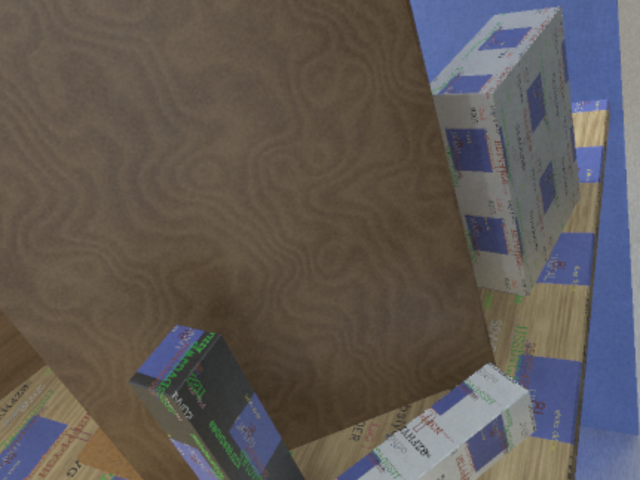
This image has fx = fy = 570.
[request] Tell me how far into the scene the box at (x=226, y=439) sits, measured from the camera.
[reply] 35 centimetres
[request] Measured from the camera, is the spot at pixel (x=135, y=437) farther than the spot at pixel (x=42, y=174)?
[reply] Yes
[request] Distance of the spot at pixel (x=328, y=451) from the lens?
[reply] 49 centimetres
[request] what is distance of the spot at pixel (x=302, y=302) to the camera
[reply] 42 centimetres
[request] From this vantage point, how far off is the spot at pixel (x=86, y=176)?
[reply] 34 centimetres
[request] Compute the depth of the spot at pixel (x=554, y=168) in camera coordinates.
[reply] 57 centimetres
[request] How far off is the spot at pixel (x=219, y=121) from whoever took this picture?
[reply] 34 centimetres
